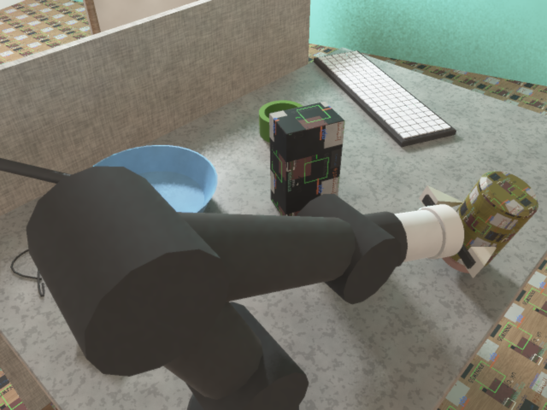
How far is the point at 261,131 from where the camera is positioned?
1.029 metres

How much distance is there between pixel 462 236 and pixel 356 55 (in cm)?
78.8

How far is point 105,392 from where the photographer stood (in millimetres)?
607

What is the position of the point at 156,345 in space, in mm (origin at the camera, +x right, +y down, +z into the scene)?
(-73, 88, 312)

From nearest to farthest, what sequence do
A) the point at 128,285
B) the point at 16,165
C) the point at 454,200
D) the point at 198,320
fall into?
the point at 128,285 < the point at 198,320 < the point at 454,200 < the point at 16,165

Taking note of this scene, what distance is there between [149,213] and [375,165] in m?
0.715

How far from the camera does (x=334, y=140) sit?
0.772 metres

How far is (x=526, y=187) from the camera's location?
0.667 metres

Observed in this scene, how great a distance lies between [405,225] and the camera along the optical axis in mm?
626

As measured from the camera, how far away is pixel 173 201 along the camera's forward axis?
878 millimetres

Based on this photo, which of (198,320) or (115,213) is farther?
(198,320)

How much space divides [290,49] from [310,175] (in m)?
0.753

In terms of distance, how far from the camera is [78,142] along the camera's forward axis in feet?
3.466

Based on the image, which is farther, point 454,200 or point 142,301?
point 454,200

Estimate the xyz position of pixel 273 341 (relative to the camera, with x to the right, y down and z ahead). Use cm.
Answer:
(0.0, 13.6, 49.9)

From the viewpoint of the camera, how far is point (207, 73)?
124.0 cm

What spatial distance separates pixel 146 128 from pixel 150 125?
0.013 meters
